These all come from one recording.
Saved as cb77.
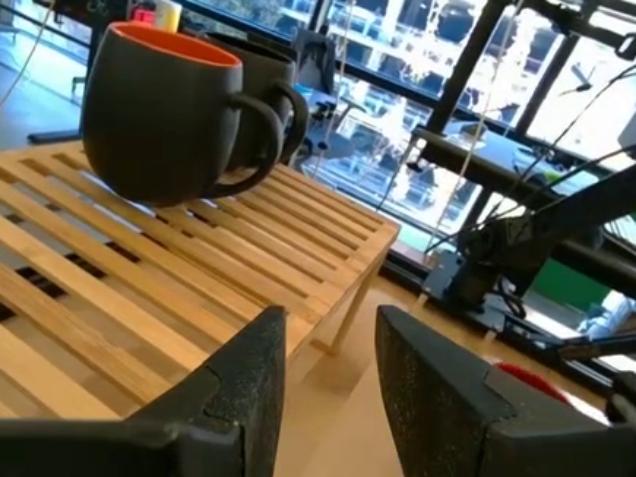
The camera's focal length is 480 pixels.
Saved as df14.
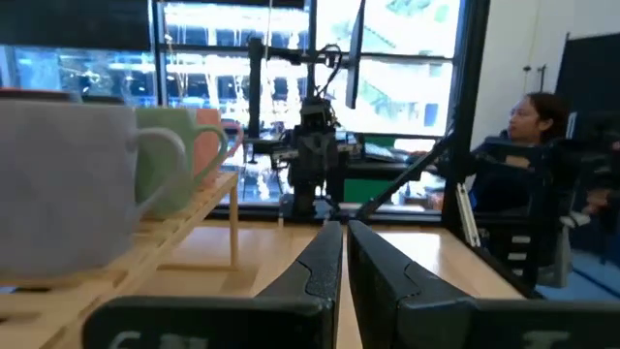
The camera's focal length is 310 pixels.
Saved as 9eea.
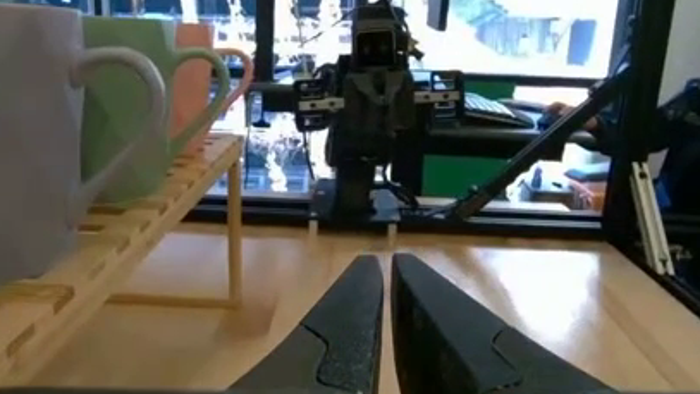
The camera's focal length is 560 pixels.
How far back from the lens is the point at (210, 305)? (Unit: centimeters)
54.7 centimetres
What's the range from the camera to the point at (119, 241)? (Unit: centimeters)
24.7 centimetres
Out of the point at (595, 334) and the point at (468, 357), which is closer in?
the point at (468, 357)
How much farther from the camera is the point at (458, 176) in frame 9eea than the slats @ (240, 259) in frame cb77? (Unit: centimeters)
121.1 centimetres
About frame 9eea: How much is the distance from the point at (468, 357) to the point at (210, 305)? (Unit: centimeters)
51.0 centimetres
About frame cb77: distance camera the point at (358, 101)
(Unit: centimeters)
344.2 centimetres
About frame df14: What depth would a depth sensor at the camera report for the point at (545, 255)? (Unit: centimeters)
79.4 centimetres
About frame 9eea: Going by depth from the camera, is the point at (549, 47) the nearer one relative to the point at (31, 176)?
no
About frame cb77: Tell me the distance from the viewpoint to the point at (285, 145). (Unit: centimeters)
40.7 centimetres
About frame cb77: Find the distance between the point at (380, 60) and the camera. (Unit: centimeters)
332.3 centimetres
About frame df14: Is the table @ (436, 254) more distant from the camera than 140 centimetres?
no
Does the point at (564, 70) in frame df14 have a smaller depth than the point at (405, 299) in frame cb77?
no
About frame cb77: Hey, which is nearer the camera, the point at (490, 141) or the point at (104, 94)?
the point at (104, 94)
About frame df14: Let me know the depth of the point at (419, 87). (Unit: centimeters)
357.5 centimetres
